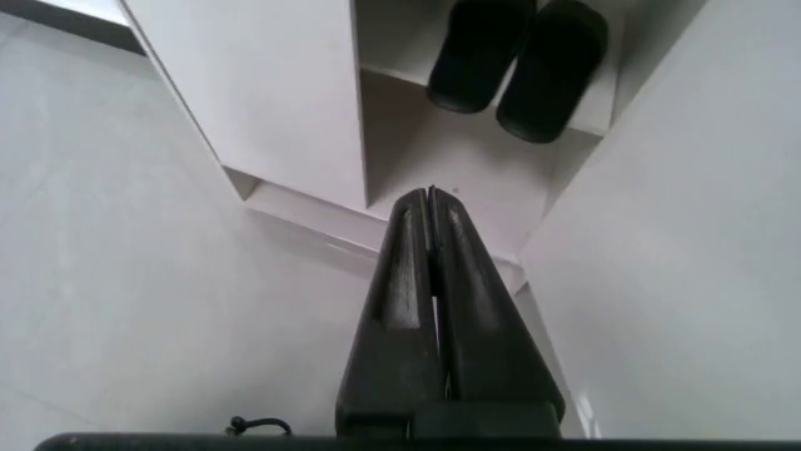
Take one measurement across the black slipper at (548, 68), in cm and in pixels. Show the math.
Actual size ≈ 8.9 cm
Edge pixels: (520, 55), (585, 87)
Size in the image = sqrt((585 - 520)^2 + (87 - 55)^2) = 72 px
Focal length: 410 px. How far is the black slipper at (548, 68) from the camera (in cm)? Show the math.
Depth = focal length * actual size / size in the image = 410 * 8.9 / 72 = 50.7 cm
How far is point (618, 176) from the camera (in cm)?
39.4
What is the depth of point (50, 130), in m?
0.966
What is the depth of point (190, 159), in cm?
93.2
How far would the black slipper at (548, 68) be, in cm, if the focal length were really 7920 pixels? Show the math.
Depth = focal length * actual size / size in the image = 7920 * 8.9 / 72 = 979.0 cm
